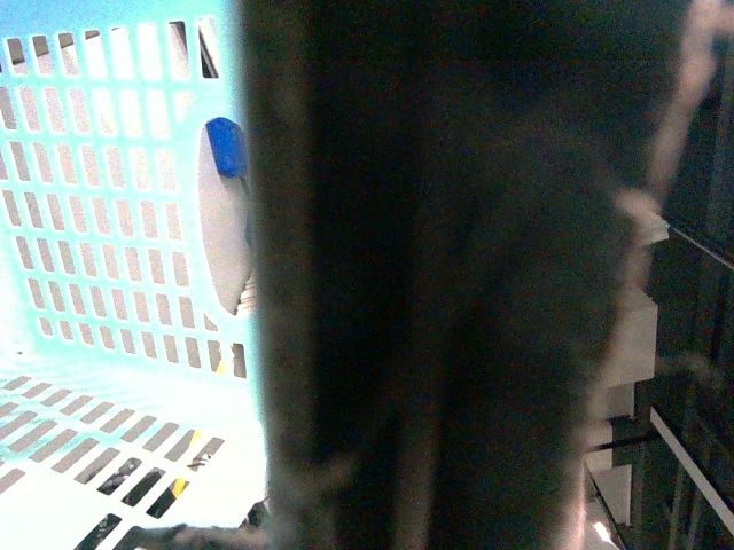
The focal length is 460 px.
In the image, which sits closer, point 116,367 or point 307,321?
point 307,321

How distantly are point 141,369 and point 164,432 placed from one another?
0.05 metres

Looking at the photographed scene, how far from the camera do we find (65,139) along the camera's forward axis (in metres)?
0.25

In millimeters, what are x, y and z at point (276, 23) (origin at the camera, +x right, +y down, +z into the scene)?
(-21, -60, 105)

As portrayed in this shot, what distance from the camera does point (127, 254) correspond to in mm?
285

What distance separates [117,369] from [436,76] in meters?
0.28

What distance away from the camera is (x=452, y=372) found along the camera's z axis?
0.401ft

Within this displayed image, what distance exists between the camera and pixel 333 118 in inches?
4.22

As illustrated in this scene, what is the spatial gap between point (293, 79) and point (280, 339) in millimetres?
66

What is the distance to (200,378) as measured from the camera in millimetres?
283

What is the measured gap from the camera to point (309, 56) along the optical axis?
10.4 centimetres

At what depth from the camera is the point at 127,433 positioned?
263 millimetres

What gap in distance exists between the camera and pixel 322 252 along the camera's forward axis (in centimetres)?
11.5

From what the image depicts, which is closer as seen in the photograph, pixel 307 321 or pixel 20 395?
pixel 307 321

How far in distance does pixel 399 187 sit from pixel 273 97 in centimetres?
3.8

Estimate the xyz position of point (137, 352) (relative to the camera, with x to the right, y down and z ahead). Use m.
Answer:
(-0.149, 0.046, 0.297)
